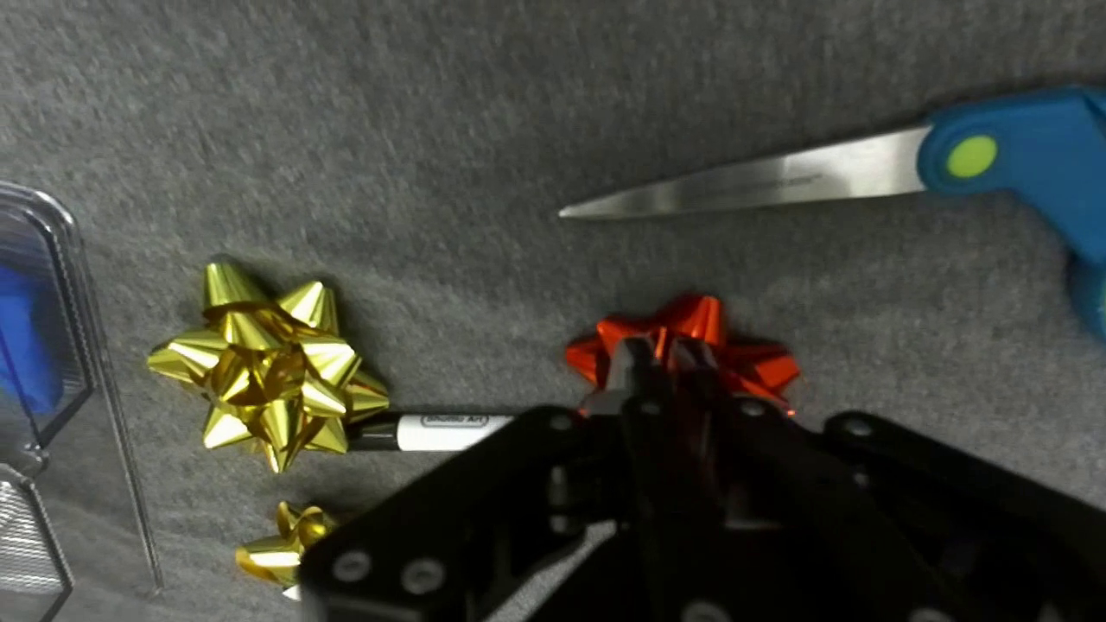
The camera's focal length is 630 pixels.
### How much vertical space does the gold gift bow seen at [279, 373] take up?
It stands 3.0 cm high.

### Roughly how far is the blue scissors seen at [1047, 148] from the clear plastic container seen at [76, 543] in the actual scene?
Roughly 40.0 cm.

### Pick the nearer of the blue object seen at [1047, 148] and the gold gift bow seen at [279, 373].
The blue object, I think.

